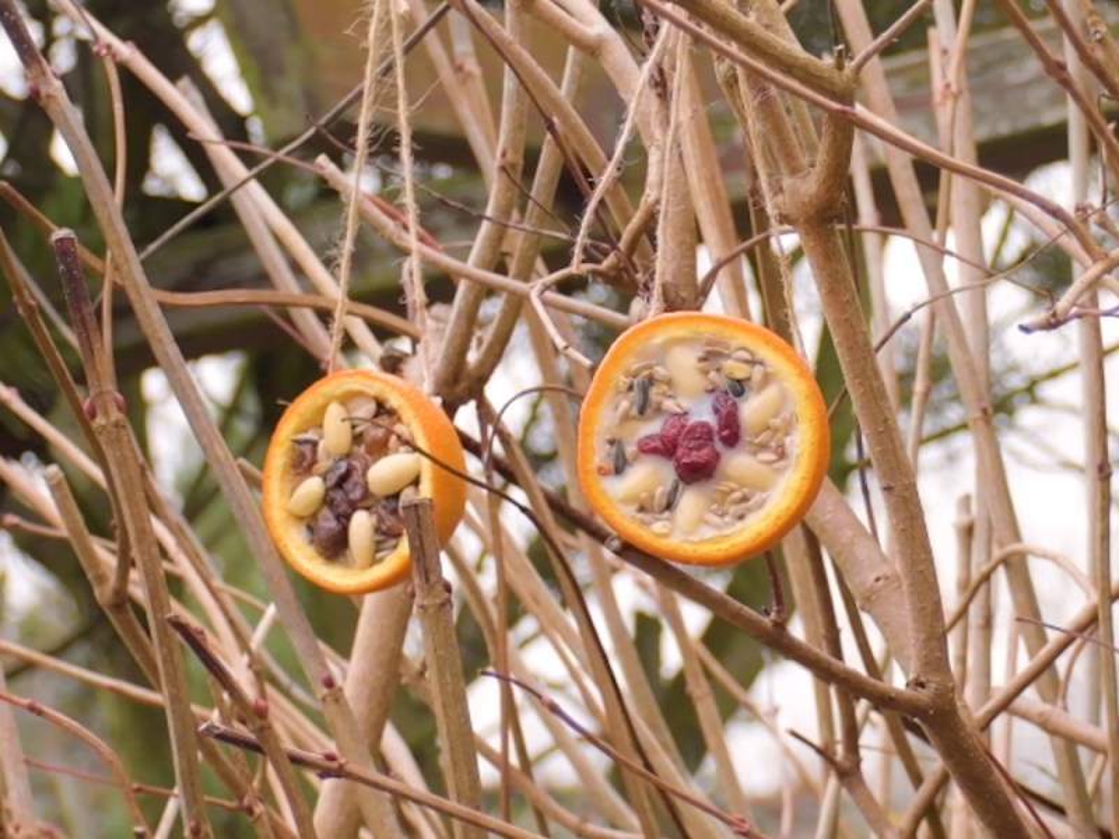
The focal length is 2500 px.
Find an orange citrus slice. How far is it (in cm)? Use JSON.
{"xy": [701, 438], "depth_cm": 72.0}
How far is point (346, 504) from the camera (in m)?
0.766
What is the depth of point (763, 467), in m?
0.705
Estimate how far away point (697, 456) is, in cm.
71.5
